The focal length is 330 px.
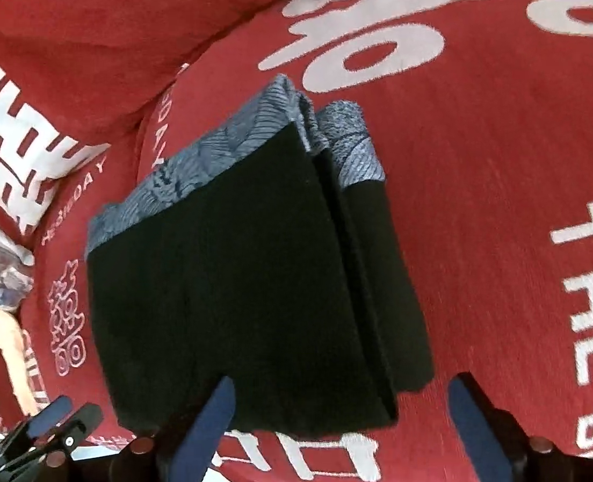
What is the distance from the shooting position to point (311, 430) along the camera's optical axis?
0.142 m

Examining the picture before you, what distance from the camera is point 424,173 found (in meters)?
0.197

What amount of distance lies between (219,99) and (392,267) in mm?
276

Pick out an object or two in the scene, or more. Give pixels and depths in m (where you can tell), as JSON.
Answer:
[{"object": "pants", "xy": [242, 273], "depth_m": 0.171}, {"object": "patterned pillow", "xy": [98, 23]}]

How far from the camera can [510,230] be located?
0.537 ft

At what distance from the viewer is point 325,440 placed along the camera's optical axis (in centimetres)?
21.5

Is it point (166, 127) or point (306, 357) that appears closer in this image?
point (306, 357)

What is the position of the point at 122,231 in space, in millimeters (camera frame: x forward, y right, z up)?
(242, -142, 12)

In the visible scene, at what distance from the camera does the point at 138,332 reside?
0.724 feet

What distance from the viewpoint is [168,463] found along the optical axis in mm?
62

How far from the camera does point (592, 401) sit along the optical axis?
124mm

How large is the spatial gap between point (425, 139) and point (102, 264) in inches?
10.65

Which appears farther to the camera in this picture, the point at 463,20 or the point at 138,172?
the point at 138,172

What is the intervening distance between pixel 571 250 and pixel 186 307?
0.235m

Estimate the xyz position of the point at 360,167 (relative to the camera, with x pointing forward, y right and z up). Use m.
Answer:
(0.166, 0.032, 0.038)

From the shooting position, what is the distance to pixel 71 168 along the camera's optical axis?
48.6cm

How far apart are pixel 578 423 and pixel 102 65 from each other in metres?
0.598

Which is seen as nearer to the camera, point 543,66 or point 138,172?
point 543,66
